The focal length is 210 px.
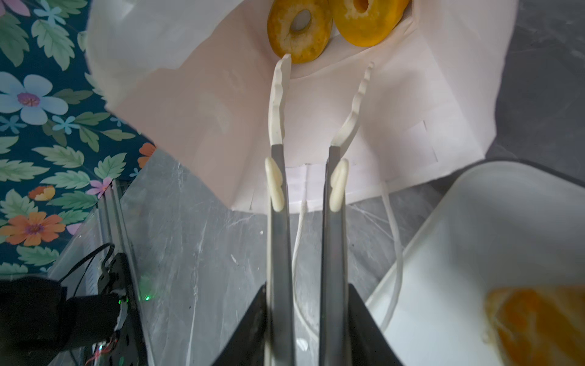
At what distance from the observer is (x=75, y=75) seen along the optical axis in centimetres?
40.0

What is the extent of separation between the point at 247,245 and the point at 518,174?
281 mm

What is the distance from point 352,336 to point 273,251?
3.8 centimetres

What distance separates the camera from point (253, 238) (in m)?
0.270

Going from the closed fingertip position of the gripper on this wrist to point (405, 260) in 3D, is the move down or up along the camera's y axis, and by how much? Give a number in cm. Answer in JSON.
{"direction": "down", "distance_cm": 1.9}

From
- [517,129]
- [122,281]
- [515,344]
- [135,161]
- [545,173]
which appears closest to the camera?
[515,344]

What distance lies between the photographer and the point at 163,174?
16.61 inches

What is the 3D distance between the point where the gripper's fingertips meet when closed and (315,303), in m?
0.135

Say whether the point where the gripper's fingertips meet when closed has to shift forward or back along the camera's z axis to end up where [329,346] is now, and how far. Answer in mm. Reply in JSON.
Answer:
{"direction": "back", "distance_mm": 31}

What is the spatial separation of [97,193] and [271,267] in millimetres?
674

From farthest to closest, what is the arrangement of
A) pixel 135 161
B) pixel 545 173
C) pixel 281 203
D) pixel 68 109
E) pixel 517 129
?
pixel 135 161 → pixel 68 109 → pixel 517 129 → pixel 545 173 → pixel 281 203

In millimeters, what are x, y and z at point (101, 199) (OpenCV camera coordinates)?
(-515, 53, 516)

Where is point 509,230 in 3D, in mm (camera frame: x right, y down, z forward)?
(156, 39, 158)

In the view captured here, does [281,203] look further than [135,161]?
No

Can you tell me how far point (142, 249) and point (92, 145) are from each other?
0.928 feet

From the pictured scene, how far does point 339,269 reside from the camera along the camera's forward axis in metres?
0.079

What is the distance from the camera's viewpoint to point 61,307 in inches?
11.02

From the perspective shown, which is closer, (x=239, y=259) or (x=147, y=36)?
(x=147, y=36)

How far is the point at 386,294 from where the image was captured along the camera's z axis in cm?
18.1

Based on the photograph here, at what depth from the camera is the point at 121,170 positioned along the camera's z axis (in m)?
0.524

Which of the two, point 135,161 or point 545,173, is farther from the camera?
point 135,161

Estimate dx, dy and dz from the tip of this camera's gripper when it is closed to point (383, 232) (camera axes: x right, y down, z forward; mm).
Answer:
(76, 1, 106)

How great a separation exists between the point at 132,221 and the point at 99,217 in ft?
0.477

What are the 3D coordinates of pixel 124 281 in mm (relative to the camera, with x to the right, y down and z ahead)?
(-313, 169, 352)

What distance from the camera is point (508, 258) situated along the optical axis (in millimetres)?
154

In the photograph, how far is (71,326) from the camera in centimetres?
27.6

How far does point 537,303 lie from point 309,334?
17.3 centimetres
